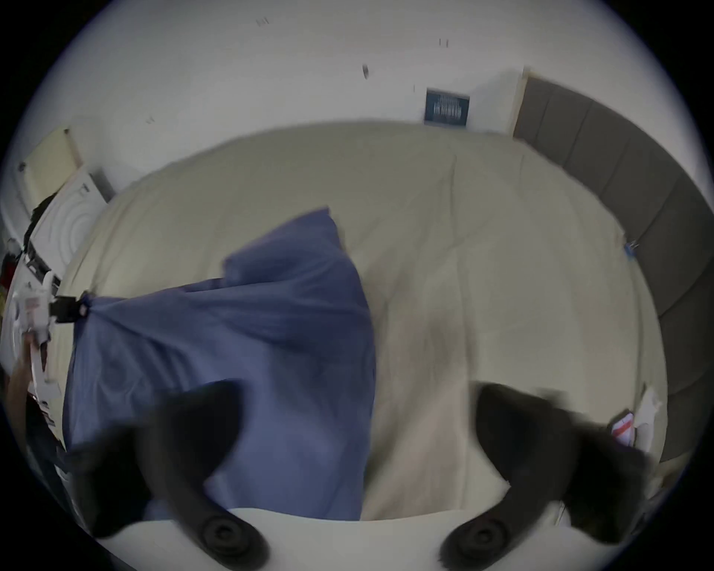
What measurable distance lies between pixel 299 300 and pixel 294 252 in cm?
6.2

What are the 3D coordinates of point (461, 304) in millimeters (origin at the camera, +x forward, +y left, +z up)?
(159, -86, -15)

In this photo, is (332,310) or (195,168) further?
(195,168)

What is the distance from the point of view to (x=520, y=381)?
0.405ft

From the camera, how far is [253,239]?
208 millimetres

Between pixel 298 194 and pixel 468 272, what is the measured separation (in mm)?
215

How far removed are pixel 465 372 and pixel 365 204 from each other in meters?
0.191

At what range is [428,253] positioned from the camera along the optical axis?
0.185 meters

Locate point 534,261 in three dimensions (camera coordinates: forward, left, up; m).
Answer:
(0.174, -0.190, 0.026)

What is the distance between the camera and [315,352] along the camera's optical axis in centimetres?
18.7

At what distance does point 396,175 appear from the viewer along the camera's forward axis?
9.91 inches

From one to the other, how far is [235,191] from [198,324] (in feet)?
0.662

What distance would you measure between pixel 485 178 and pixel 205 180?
0.493 meters

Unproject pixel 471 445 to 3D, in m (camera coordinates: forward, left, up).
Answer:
(0.107, -0.081, -0.113)

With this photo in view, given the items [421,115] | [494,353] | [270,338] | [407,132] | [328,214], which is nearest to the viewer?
[494,353]

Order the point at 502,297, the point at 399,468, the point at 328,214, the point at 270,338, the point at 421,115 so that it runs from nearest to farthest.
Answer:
1. the point at 399,468
2. the point at 502,297
3. the point at 270,338
4. the point at 328,214
5. the point at 421,115

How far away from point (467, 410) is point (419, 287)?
0.104 metres

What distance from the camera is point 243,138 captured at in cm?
42.5

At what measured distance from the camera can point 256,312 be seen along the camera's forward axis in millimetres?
203

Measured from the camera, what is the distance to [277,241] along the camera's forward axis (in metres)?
0.245

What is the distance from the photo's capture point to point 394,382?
0.442 ft

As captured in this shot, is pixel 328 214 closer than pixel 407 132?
Yes

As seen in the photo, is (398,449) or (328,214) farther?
(328,214)
